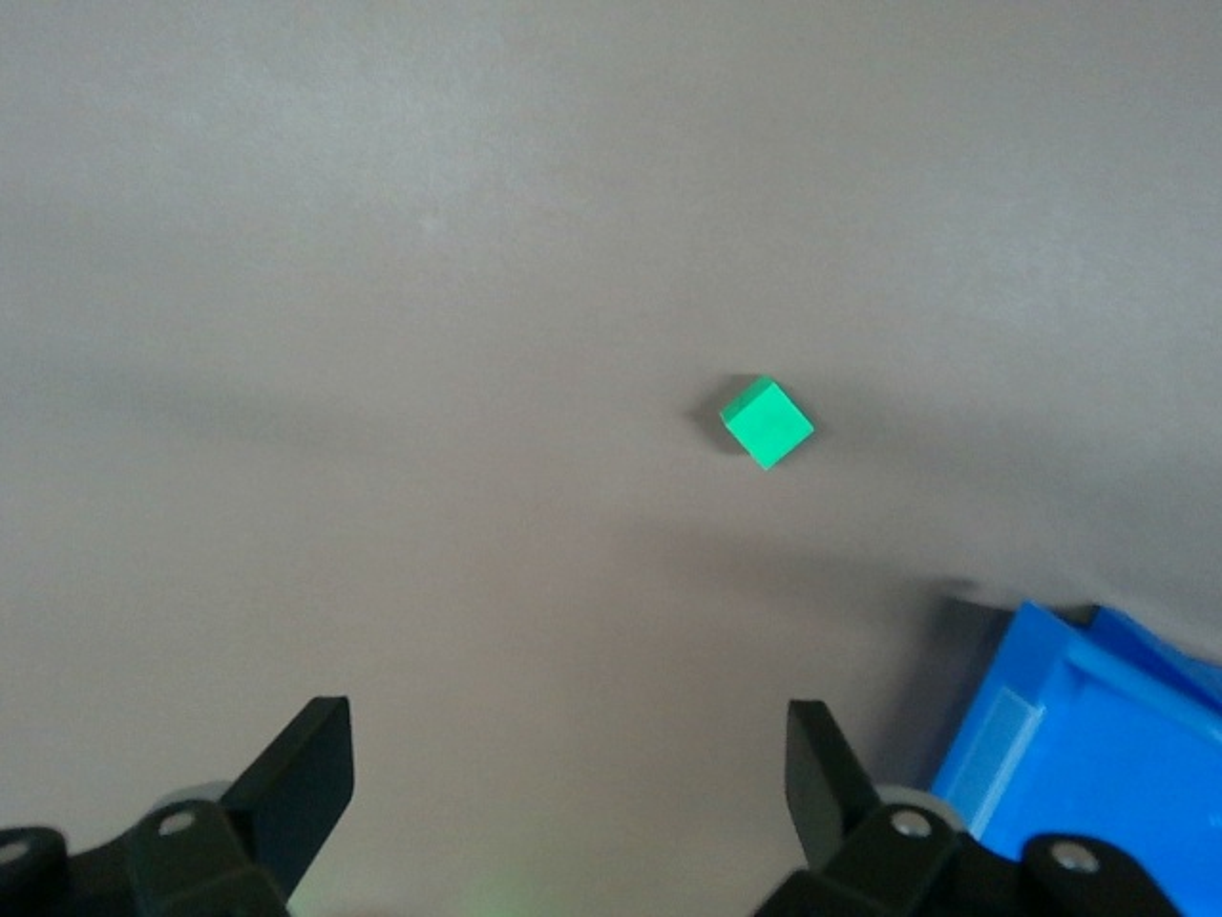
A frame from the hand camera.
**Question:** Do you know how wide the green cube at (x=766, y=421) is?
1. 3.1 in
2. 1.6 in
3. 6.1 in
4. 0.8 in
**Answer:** 2. 1.6 in

